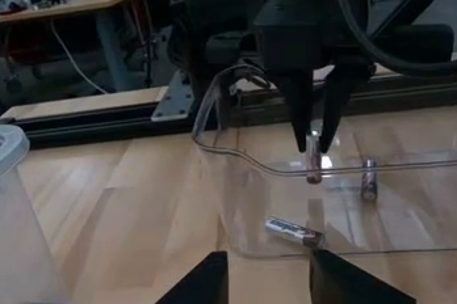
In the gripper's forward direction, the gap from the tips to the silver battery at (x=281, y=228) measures 20.3 cm.
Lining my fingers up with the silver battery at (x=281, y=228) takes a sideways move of 3.3 cm right.
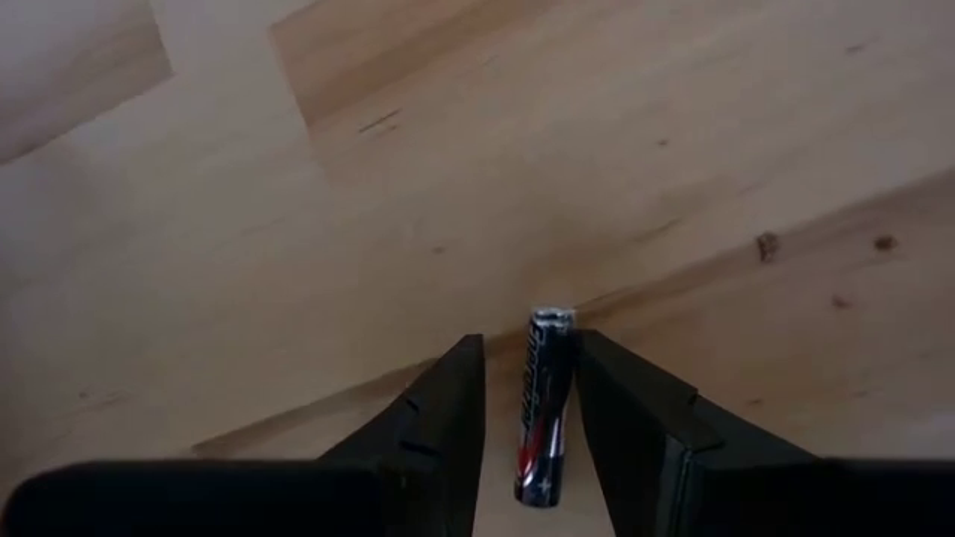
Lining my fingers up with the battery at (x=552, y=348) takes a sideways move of 0.6 cm right.
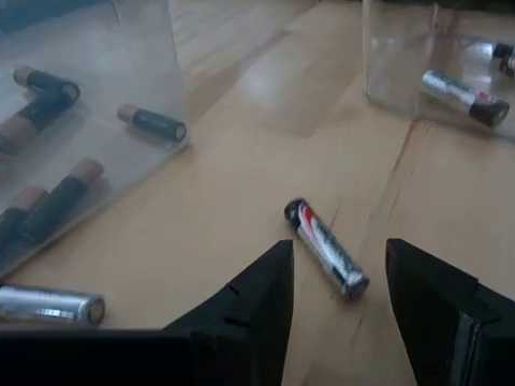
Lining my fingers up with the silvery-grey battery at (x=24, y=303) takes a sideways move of 10.1 cm left.
